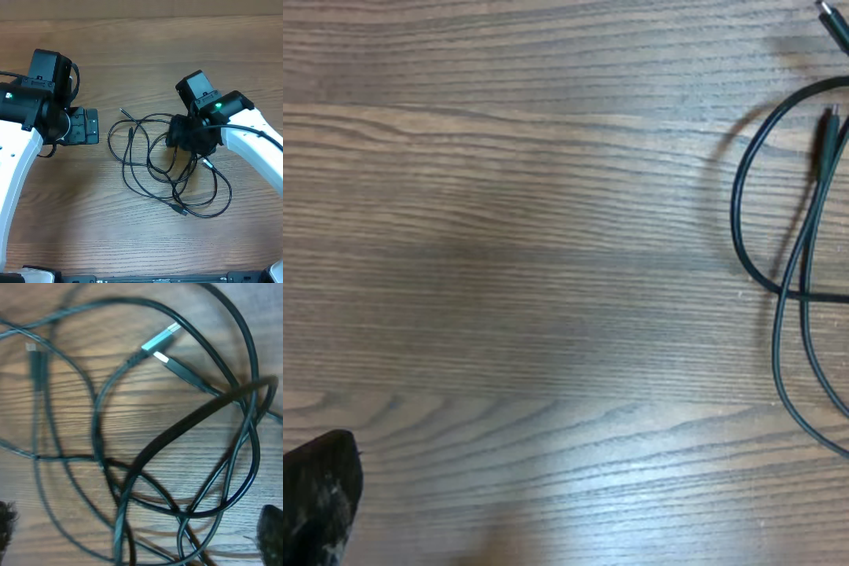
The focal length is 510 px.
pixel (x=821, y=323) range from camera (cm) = 29.0
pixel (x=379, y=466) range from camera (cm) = 32.6
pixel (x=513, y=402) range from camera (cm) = 31.2
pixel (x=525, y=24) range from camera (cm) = 26.9
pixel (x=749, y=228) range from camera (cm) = 28.2
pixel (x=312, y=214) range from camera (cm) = 29.7
